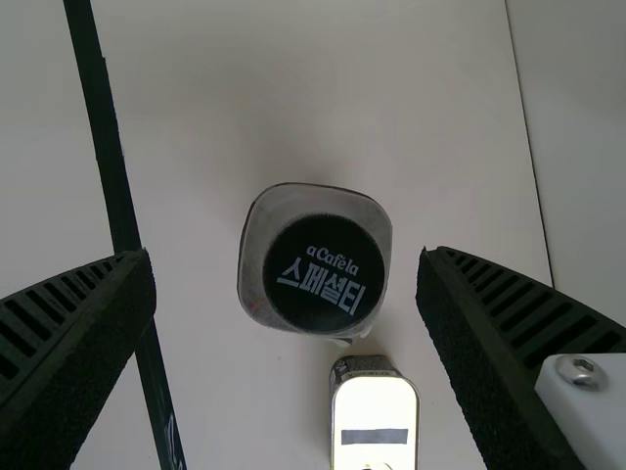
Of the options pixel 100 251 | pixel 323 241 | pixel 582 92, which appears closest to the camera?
pixel 323 241

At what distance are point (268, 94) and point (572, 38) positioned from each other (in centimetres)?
20.0

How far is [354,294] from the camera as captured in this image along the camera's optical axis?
0.394ft

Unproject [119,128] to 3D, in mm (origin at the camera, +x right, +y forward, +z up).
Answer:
(-140, 275, 76)

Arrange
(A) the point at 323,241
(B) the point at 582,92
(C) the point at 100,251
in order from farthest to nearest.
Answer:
(C) the point at 100,251, (B) the point at 582,92, (A) the point at 323,241

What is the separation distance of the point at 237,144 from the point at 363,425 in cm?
20.9

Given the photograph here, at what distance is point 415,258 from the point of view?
0.287m

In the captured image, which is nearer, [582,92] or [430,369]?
[582,92]

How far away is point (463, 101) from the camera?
0.939 feet

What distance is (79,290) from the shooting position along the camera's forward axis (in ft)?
0.298

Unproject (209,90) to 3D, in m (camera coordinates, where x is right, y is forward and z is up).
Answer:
(-0.075, 0.277, 0.104)

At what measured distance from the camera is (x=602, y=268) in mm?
249

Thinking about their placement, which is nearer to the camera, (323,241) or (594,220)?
(323,241)

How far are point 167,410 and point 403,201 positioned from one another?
0.764 feet

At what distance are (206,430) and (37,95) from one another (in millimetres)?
271

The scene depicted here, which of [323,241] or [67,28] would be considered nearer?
[323,241]

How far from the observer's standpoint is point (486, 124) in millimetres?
287

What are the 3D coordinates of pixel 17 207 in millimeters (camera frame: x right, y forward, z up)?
(-213, 272, 20)

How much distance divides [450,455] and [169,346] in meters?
0.229

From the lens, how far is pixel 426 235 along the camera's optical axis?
0.287 m

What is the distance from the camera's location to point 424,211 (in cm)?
28.7

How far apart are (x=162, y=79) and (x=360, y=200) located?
8.24 inches

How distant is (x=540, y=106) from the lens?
0.276 metres
